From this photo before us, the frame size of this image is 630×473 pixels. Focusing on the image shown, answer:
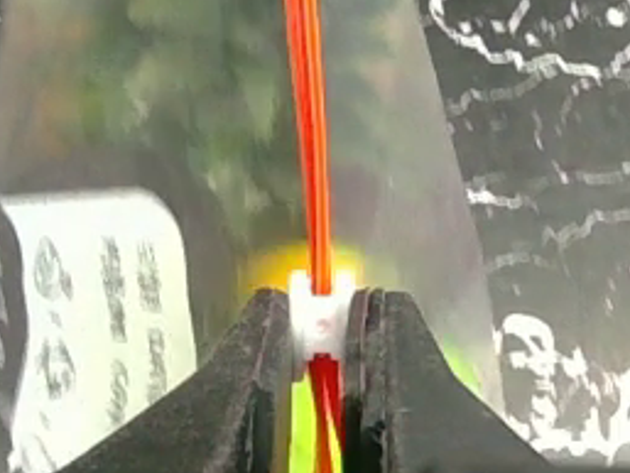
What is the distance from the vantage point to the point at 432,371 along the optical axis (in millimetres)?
111

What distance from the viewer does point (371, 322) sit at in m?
0.132

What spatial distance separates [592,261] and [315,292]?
0.298 m

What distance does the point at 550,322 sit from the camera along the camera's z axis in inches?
16.22

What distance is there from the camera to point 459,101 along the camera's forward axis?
429 millimetres

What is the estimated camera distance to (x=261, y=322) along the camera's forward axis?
13.2 cm

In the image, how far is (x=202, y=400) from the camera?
10.5 centimetres

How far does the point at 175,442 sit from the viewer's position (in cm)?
9.4

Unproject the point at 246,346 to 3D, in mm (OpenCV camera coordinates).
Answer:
(-7, 12, 122)

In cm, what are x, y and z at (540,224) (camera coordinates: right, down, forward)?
(9.1, -0.5, 42.2)

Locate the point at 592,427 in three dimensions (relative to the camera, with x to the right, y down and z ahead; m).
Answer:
(0.106, 0.073, 0.404)

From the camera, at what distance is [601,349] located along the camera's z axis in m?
0.412

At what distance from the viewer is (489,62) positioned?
43.6 centimetres
